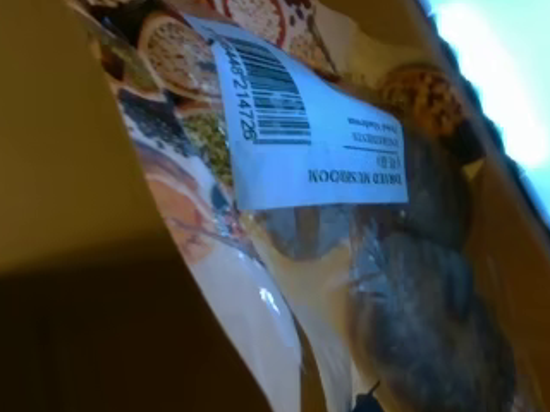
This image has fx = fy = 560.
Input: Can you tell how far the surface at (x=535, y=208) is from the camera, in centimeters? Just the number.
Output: 10.6
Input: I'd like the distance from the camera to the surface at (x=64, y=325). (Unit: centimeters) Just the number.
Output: 93.7
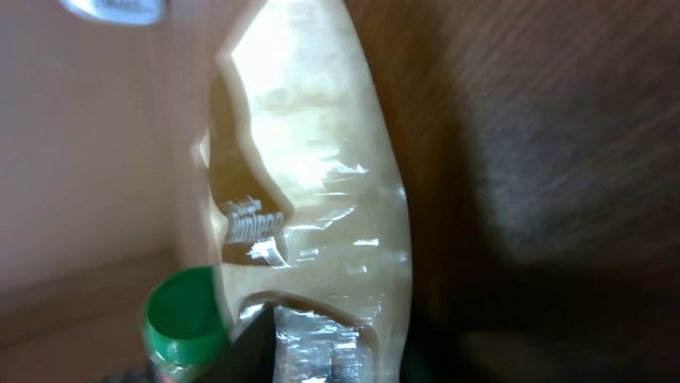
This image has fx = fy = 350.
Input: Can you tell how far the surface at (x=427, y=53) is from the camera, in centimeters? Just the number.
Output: 7.0
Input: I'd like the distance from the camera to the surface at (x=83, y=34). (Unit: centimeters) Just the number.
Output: 41.2
